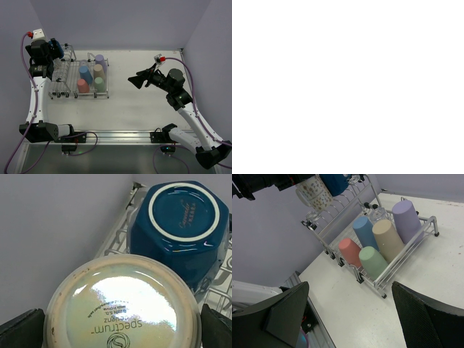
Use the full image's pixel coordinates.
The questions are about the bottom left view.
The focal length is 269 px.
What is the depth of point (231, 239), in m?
0.318
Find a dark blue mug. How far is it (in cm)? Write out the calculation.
Pixel: (182, 230)
Edge pixels: (140, 207), (224, 257)
Span in pixels = sqrt((224 - 140)^2 + (257 - 207)^2) = 98 px
Real span ≈ 6.8 cm
Depth = focal length * real span / span in pixels = 269 * 6.8 / 98 = 18.7 cm
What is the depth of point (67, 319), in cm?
13.6
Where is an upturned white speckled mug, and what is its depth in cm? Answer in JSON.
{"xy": [122, 329], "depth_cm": 13.3}
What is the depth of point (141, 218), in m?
0.175
